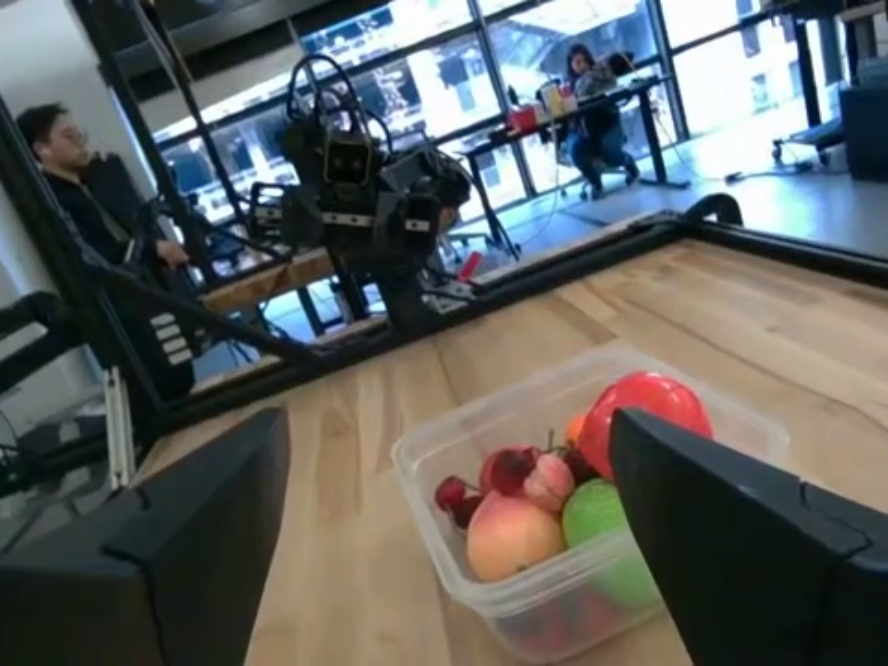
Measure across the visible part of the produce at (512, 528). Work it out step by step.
Real size ≈ 4.5 cm
Opposite edges: (467, 550), (546, 512)
Apparent size = √((546 - 467)² + (550 - 512)²) = 88 px
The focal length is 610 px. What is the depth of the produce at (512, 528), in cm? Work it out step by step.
Depth = focal length · real size / apparent size = 610 · 4.5 / 88 = 31.2 cm
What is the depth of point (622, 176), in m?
4.214
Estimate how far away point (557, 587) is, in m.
0.239
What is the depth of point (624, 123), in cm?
415.5
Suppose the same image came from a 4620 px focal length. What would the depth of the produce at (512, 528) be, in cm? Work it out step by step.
Depth = focal length · real size / apparent size = 4620 · 4.5 / 88 = 236.2 cm
